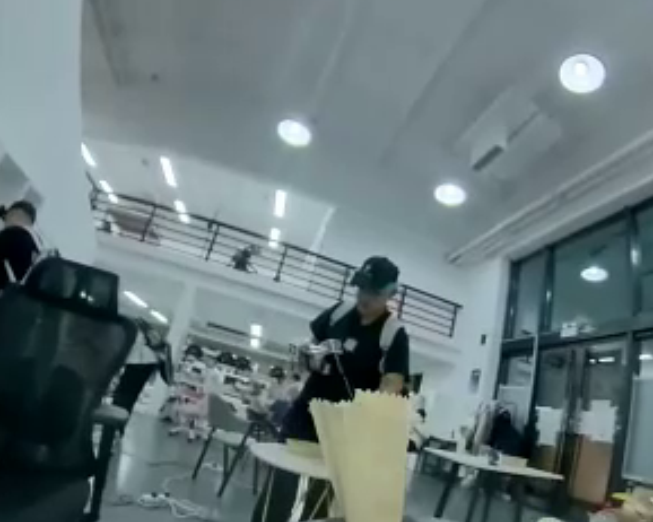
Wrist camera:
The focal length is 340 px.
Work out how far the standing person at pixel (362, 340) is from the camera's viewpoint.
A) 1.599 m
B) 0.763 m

A

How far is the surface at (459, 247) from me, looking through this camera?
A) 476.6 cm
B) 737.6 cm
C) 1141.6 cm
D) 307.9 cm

B

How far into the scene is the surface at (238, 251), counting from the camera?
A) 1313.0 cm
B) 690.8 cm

B

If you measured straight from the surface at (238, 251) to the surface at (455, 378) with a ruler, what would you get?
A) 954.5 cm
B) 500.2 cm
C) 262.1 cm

B

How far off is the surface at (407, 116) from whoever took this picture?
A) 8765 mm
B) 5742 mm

B

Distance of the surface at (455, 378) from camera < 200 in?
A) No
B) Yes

A

